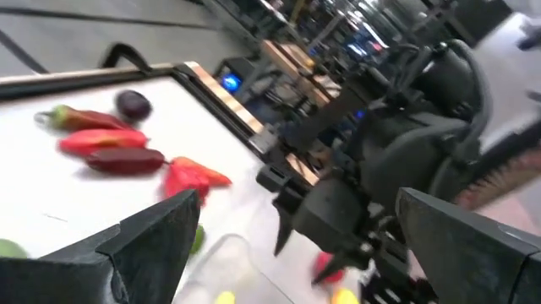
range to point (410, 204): 4 inches
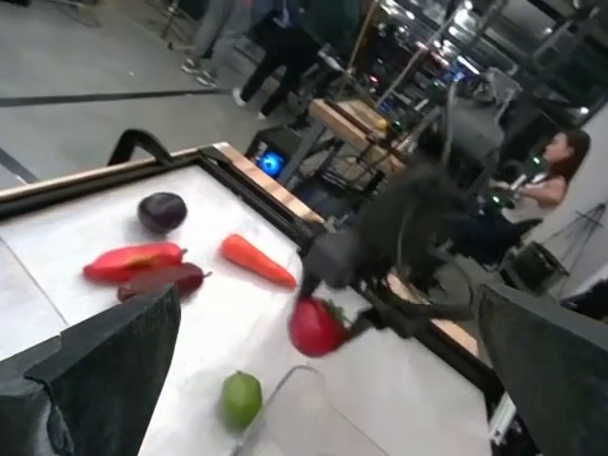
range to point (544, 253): 210 inches
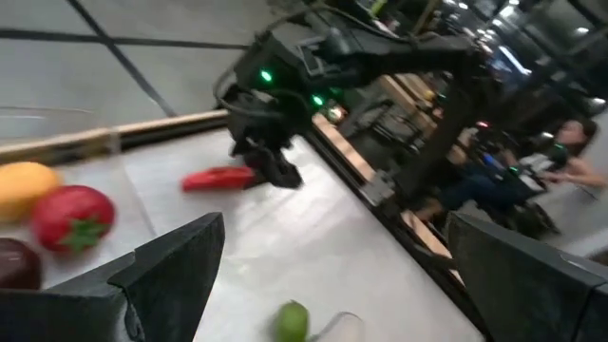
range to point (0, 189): 11 inches
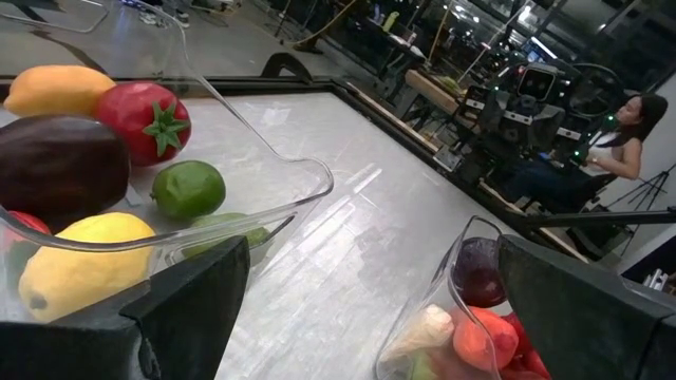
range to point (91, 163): 8 inches
